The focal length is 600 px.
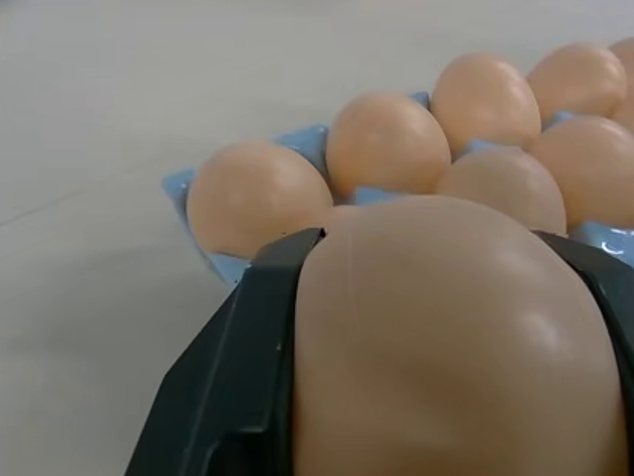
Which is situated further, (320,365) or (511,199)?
(511,199)

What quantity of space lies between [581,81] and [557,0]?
26.4 centimetres

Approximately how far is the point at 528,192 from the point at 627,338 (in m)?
0.102

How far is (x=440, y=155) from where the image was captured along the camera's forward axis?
0.597 ft

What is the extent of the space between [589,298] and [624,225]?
0.111m

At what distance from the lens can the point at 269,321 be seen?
0.069 meters

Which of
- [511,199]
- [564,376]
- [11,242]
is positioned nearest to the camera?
[564,376]

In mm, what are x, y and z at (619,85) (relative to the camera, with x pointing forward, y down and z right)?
(204, -54, 108)

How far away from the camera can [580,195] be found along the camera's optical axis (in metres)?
0.162

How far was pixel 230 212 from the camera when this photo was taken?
162mm

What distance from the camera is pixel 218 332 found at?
0.070 m

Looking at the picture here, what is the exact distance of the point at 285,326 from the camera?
0.069m

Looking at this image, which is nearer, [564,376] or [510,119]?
[564,376]

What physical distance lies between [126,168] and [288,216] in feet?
0.308

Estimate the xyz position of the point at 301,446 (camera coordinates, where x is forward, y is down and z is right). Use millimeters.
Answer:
(64, 22, -2)

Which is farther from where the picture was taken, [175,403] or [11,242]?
[11,242]

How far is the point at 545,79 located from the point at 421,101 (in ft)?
0.175

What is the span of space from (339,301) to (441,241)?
0.53 inches

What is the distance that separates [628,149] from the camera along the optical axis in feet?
0.533

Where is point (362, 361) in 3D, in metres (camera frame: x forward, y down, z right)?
(0.063, 0.013, 0.005)

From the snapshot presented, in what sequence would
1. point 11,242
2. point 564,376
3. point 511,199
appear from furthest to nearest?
1. point 11,242
2. point 511,199
3. point 564,376

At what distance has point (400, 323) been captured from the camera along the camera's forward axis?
0.064 meters

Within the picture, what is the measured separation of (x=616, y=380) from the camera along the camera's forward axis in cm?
6.1
